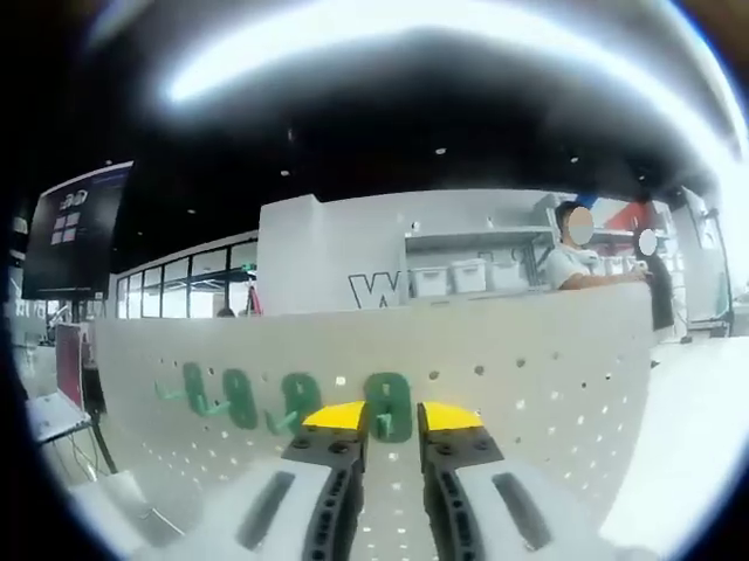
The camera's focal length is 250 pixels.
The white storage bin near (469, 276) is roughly 10.5 inches across.
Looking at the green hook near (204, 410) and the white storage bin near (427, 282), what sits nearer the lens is the green hook.
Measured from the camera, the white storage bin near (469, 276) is 76.9 inches away.
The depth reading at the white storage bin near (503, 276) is 76.5 inches.
